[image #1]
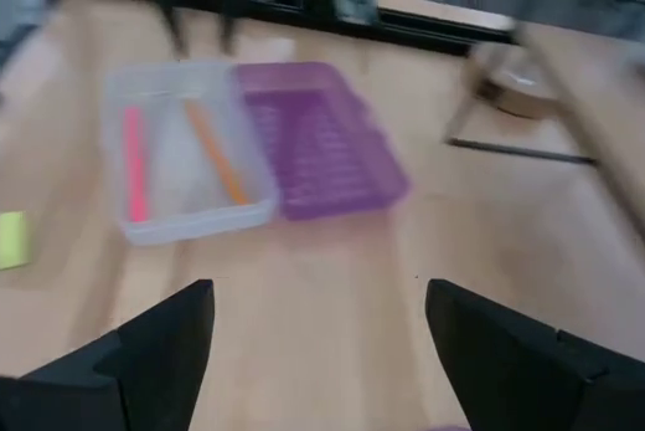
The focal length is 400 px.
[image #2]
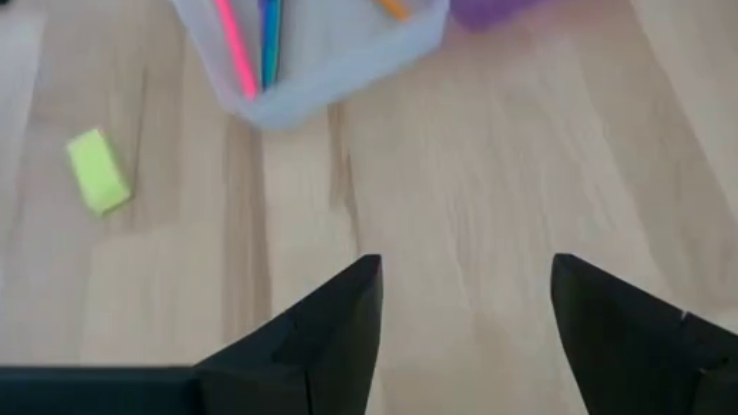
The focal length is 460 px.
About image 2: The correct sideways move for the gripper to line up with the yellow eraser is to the left.
